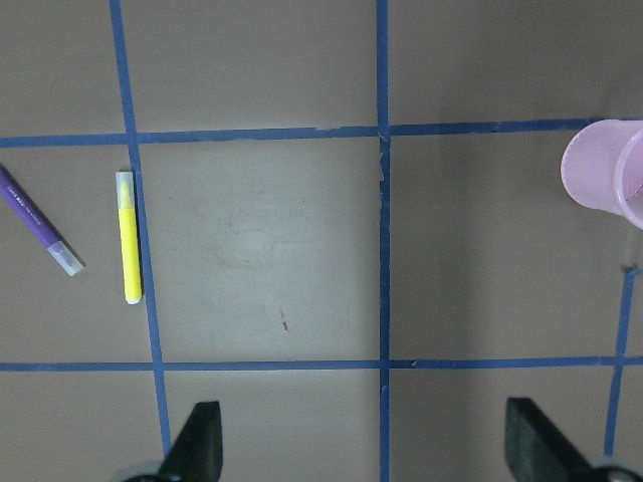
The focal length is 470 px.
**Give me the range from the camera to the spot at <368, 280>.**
It's about 47.0 centimeters away.

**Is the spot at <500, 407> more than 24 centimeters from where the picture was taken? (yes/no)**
yes

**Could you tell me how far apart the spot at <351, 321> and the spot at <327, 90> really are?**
Somewhere around 22.9 centimeters.

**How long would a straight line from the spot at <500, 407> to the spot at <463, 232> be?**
Close to 19.7 centimeters.

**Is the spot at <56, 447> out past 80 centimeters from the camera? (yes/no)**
no

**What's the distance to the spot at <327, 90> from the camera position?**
43.1 centimeters.

